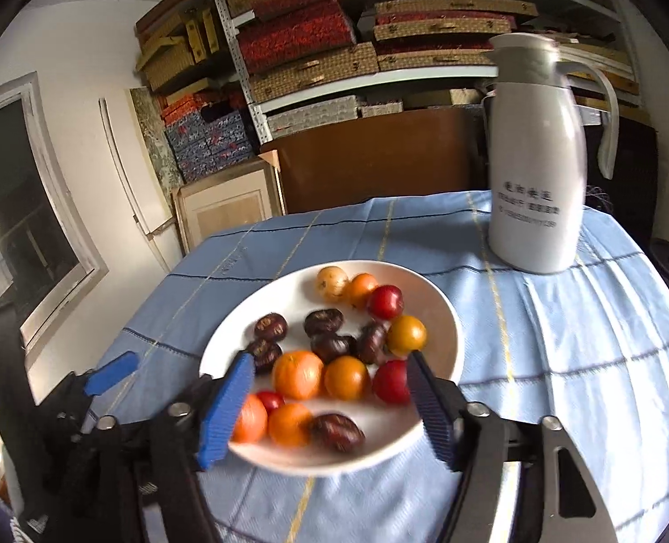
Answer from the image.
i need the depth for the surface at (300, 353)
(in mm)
227 millimetres
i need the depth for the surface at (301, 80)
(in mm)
908 millimetres
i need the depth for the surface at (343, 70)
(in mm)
858 millimetres
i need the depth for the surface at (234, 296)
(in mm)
414 millimetres
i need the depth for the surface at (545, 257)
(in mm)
272 millimetres
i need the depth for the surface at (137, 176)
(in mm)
1099 millimetres
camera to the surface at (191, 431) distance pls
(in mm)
64 millimetres
